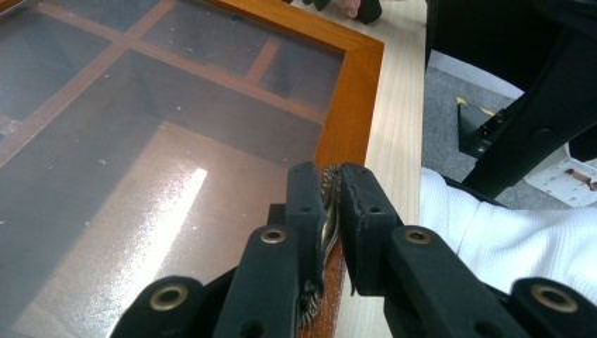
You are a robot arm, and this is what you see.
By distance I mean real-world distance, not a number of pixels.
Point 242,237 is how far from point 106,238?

65 mm.

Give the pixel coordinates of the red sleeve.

Not in the image.

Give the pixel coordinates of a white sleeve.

508,233

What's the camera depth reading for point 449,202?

306 mm.

